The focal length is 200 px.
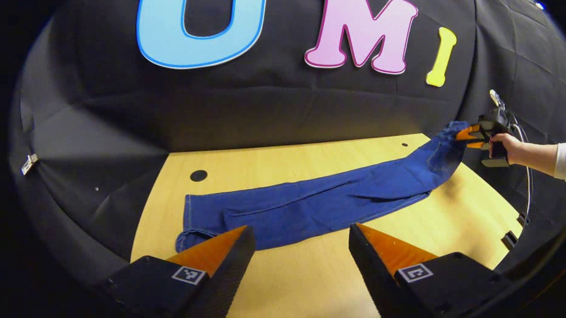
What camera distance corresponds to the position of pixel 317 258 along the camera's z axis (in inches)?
13.74

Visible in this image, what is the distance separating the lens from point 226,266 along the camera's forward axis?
9.5cm

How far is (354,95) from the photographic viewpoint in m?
0.543

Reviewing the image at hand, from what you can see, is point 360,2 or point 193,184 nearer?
point 360,2

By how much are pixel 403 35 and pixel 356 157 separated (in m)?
0.498

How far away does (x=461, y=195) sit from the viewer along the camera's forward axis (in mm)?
456

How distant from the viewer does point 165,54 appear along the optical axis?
0.332 m

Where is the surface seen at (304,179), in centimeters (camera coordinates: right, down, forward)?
(6.2, 6.9, 55.8)

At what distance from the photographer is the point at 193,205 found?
0.452 meters

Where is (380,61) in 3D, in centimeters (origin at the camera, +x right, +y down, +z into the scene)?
(28.5, -32.2, 45.7)

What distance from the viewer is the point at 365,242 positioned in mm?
115

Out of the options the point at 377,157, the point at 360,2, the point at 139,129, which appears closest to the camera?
the point at 360,2

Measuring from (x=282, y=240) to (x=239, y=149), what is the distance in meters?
0.390

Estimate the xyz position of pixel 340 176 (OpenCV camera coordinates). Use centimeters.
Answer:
(16.9, 6.2, 56.2)

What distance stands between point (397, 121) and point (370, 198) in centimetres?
41.6

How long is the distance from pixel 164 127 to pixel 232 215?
14.07 inches

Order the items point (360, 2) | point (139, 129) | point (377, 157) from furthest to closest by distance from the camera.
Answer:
point (377, 157)
point (139, 129)
point (360, 2)

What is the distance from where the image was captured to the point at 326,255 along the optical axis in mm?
355

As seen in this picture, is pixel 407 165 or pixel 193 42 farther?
pixel 407 165

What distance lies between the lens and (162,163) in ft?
2.011

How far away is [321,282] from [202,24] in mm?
654

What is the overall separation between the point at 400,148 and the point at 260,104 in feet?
1.907

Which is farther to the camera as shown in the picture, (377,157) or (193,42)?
(377,157)
